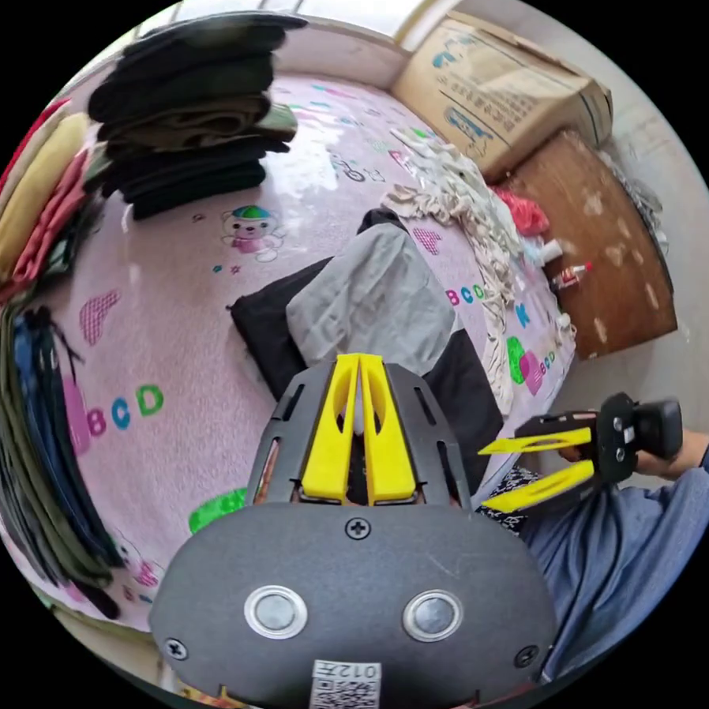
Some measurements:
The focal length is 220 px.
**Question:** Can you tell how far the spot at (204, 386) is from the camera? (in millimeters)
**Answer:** Roughly 244 mm from the viewpoint.

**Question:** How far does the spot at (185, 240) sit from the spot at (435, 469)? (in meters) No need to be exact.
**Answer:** Straight line: 0.43 m.

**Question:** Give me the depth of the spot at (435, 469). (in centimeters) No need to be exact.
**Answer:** Depth: 7 cm.

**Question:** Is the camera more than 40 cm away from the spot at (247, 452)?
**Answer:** No

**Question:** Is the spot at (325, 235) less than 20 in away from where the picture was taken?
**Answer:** Yes

